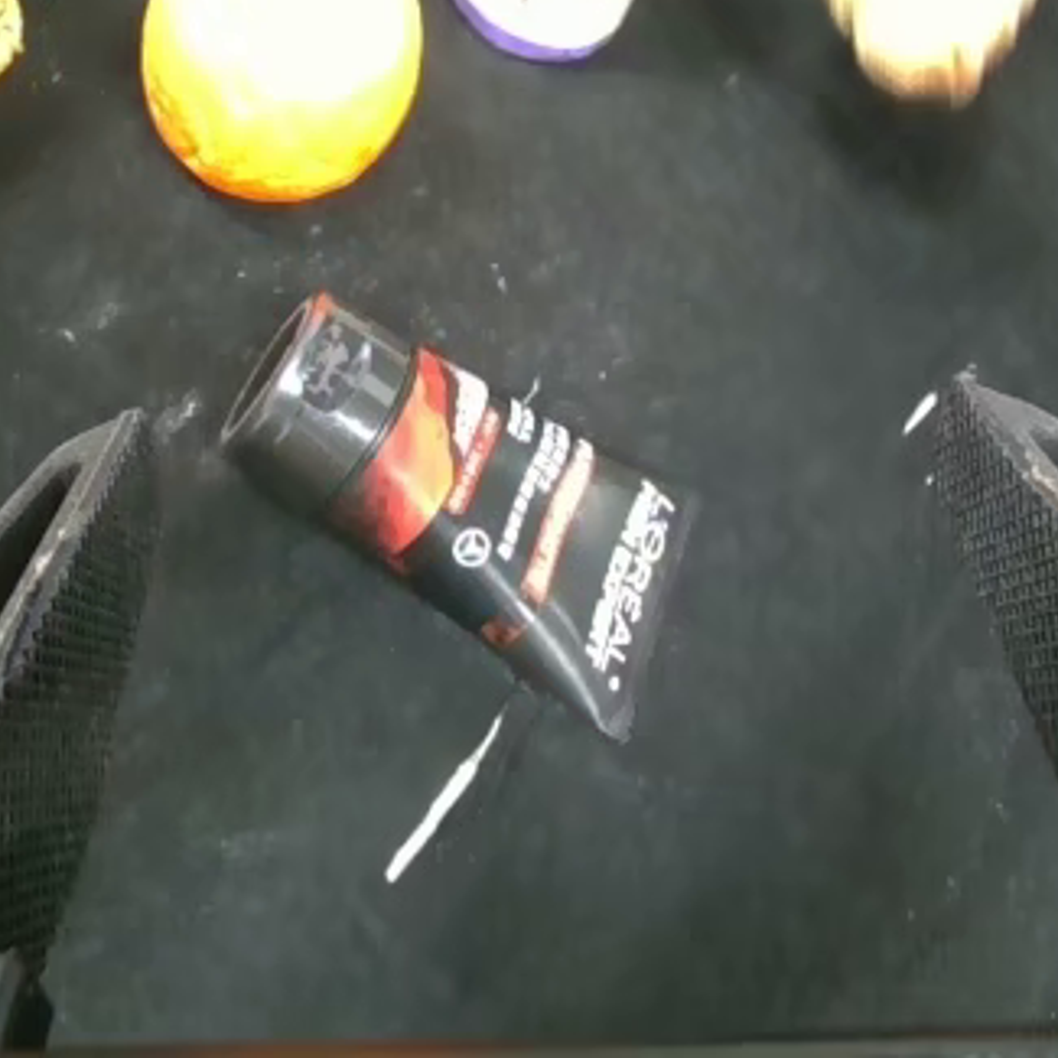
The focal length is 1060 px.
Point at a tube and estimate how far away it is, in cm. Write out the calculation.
Location: (529, 532)
Endpoints: (418, 591), (523, 404)
Apparent span = √((523 − 418)² + (591 − 404)²) = 214 px
Actual span ≈ 5.4 cm
Depth = focal length × actual span / apparent span = 1060 × 5.4 / 214 = 26.7 cm
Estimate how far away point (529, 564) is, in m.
0.261
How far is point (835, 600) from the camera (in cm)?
31.3
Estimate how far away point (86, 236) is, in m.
0.285
